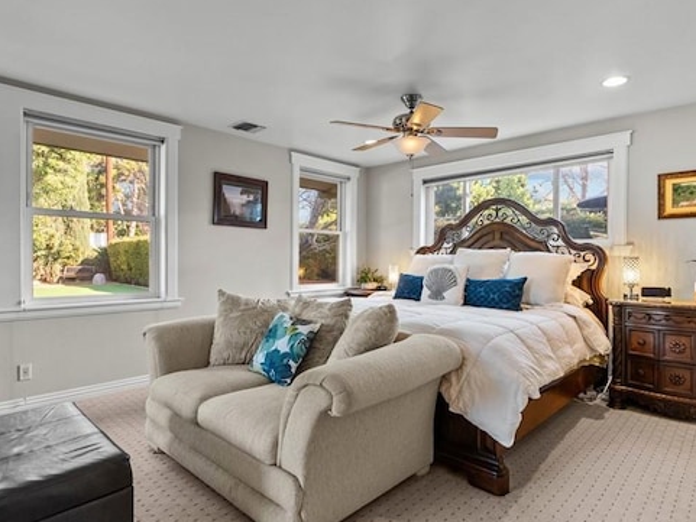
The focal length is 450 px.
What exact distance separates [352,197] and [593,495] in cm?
439

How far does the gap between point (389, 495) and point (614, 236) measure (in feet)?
10.2

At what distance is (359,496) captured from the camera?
194 centimetres

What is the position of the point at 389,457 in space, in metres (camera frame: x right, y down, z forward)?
(0.20, 0.92, 2.08)

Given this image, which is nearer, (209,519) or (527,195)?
(209,519)

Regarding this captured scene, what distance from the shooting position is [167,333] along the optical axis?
105 inches

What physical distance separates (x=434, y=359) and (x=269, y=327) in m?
1.05

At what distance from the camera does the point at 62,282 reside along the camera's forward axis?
3654mm

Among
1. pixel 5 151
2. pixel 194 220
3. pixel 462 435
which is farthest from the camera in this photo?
pixel 194 220

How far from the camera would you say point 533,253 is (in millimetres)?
3881

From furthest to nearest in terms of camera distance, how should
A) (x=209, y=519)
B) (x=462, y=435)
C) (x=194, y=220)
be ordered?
(x=194, y=220) → (x=462, y=435) → (x=209, y=519)

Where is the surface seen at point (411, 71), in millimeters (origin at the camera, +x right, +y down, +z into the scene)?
(428, -1266, 2985)

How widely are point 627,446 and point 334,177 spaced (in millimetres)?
4217

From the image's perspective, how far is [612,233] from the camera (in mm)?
3966

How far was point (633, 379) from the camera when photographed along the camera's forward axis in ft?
11.1

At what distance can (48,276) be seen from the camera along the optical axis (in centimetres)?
357

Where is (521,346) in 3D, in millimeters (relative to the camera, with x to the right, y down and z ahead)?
(979, 481, 2492)

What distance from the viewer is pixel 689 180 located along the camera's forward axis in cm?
355

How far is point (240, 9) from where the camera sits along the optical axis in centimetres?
230

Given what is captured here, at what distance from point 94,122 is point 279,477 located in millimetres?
3279

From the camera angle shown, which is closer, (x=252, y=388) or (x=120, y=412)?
(x=252, y=388)

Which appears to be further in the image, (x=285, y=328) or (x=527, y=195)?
(x=527, y=195)

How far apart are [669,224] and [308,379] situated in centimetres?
351
